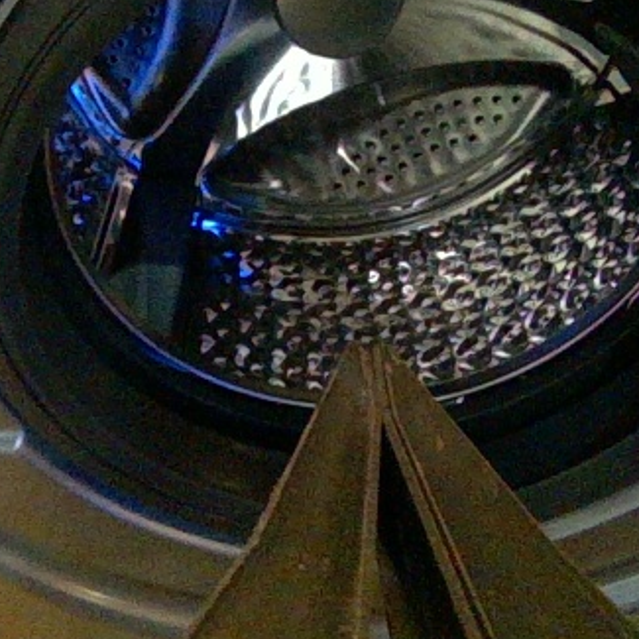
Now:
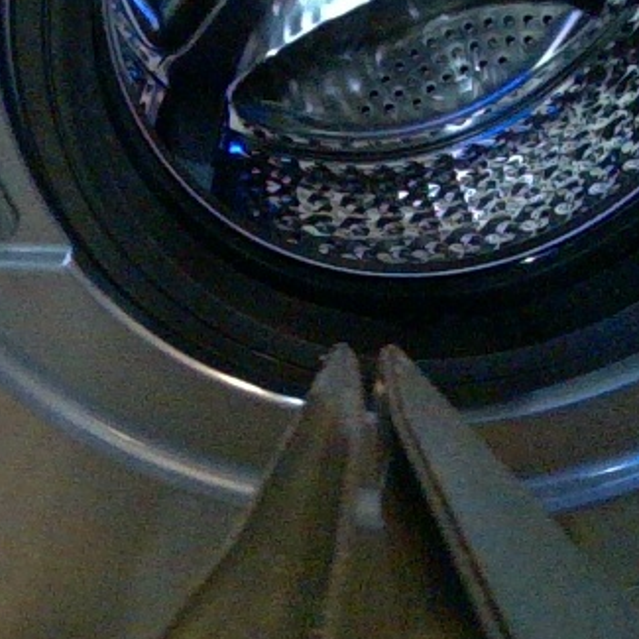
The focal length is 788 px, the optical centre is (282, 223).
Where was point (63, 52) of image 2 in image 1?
[1, 271]
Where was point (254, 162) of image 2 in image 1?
[226, 243]
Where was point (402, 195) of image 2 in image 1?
[374, 277]
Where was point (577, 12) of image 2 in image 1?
[545, 94]
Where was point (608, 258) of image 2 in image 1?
[553, 402]
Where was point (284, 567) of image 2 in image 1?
on the gripper
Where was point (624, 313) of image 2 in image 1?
[564, 469]
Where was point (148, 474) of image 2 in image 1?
[108, 624]
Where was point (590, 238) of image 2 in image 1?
[537, 378]
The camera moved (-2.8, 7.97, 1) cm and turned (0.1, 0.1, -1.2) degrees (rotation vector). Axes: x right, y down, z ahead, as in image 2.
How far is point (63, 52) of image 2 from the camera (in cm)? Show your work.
In image 1: (1, 271)
Lens distortion: small
Corrected for the turn = (1, 271) rotated by (-0.1, -0.1, 1.2) degrees = (-2, 266)
Parallax in y = 266 - 52 = 214 px
Pixels from centre = 266 - 223 = 43 px
Depth = (focal length * move down - pixels from centre * move ahead) / parallax = (788 * 7.97 - 43 * 1) / 214 = (6280.36 - 43) / 214 = 6237.36 / 214 = 29.1 cm
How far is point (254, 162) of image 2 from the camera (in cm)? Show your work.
In image 1: (226, 243)
Lens distortion: small
Corrected for the turn = (226, 243) rotated by (-0.1, -0.1, 1.2) degrees = (224, 243)
Parallax in y = 243 - 162 = 81 px
Pixels from centre = 243 - 223 = 20 px
Depth = (focal length * move down - pixels from centre * move ahead) / parallax = (788 * 7.97 - 20 * 1) / 81 = (6280.36 - 20) / 81 = 6260.36 / 81 = 77.3 cm
